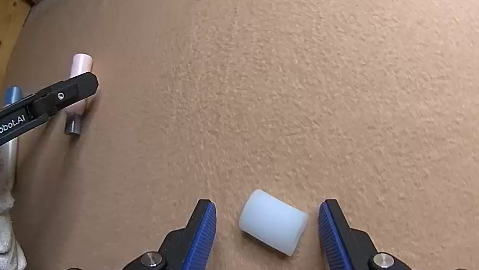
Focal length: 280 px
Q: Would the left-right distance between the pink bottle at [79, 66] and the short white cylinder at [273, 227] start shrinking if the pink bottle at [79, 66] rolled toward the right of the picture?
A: yes
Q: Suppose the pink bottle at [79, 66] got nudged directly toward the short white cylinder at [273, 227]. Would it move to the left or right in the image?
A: right
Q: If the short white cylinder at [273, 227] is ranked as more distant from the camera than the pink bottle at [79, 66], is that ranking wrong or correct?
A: wrong
